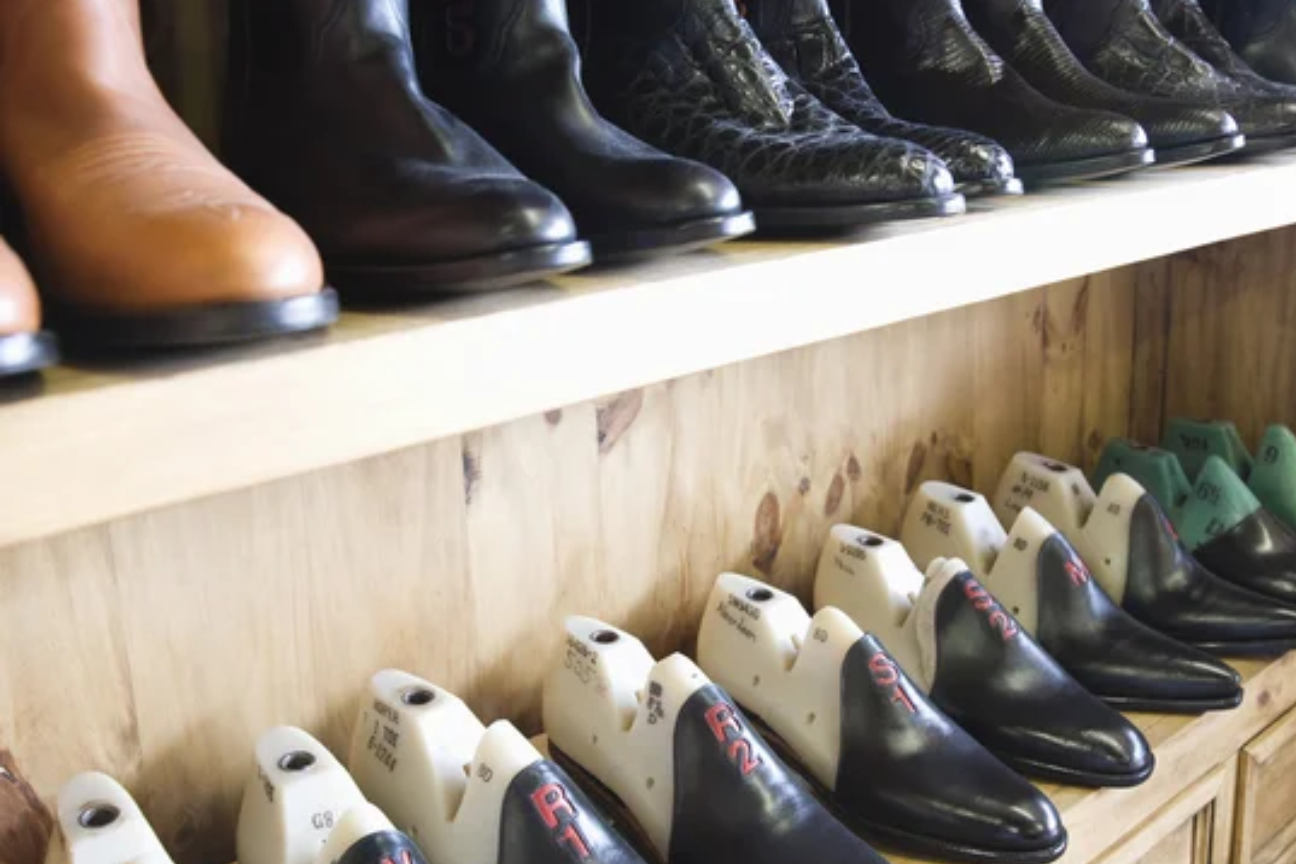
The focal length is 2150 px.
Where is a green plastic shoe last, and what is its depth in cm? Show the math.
Location: (1181, 493)
Edges: (1101, 454), (1246, 517)
Span in pixels = sqrt((1246 - 1101)^2 + (517 - 454)^2) = 158 px
Actual span ≈ 12.8 cm
Distance = focal length * actual span / span in pixels = 2150 * 12.8 / 158 = 174.2 cm
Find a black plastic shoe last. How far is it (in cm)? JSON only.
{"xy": [870, 734], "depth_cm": 139.6}
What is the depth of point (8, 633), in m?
1.285
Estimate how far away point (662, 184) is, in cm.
116.0
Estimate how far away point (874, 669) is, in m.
1.400
